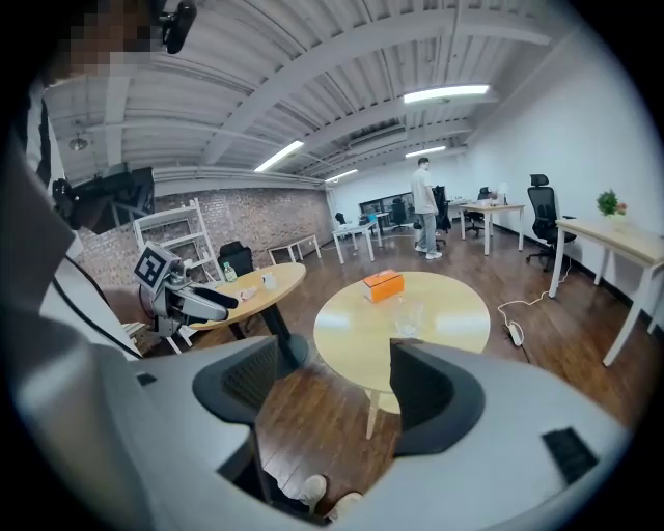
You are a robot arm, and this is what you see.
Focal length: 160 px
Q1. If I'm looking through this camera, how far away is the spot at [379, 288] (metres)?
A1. 0.570

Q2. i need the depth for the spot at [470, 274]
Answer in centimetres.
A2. 166.1

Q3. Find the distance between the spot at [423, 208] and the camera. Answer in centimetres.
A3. 230.1

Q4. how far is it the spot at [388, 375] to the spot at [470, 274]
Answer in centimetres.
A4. 214.7

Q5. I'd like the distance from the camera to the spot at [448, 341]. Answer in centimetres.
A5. 31.7

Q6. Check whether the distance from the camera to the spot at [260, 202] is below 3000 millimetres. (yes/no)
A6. no

